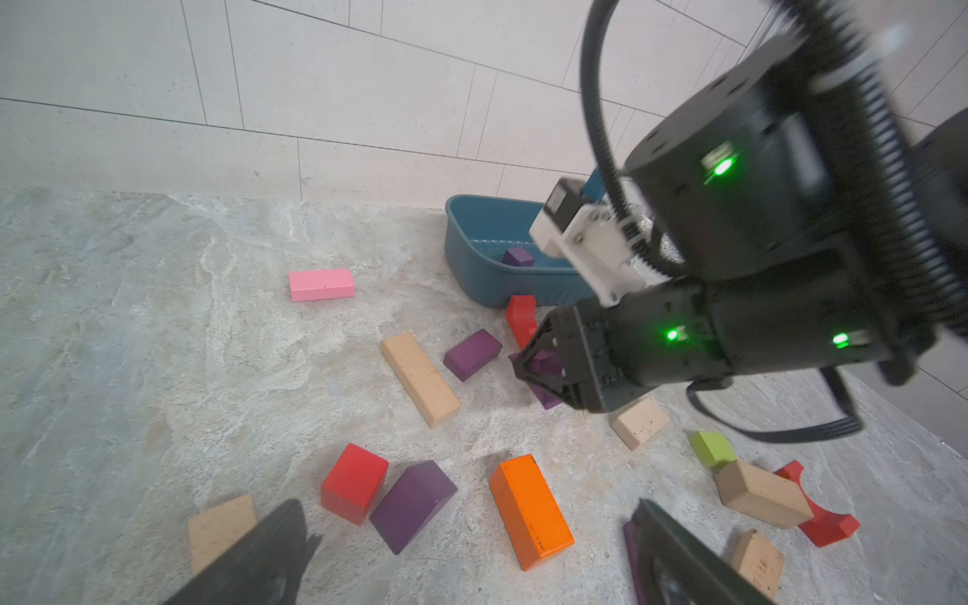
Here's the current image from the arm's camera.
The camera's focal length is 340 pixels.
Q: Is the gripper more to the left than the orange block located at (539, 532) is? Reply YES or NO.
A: YES
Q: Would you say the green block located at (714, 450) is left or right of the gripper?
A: Right
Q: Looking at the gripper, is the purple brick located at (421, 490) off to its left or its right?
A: Left
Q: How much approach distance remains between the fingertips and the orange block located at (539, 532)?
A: 7 cm
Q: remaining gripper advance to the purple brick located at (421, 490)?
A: 8 cm
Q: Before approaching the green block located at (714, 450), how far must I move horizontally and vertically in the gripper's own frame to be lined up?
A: Right 23 cm; down 17 cm
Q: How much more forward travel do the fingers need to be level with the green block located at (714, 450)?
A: 17 cm
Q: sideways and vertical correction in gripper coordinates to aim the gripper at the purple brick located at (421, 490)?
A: Left 3 cm; down 10 cm
